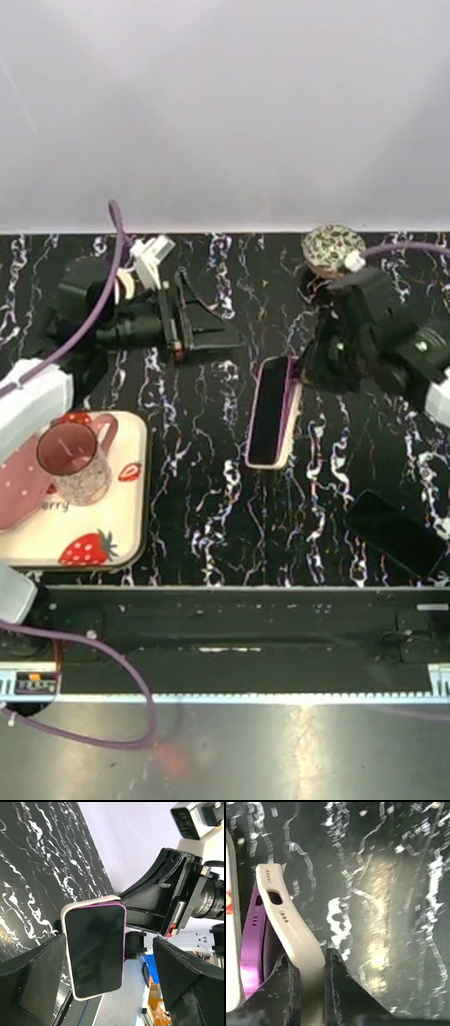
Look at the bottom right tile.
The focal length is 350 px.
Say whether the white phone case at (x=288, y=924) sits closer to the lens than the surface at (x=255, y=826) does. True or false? True
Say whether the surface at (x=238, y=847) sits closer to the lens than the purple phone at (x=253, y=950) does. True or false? False
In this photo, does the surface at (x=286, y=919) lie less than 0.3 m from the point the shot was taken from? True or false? True
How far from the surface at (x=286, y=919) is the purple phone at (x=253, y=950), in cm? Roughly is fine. 2 cm
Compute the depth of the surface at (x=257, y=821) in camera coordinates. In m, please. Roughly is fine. 0.38 m
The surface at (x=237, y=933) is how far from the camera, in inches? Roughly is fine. 17 in
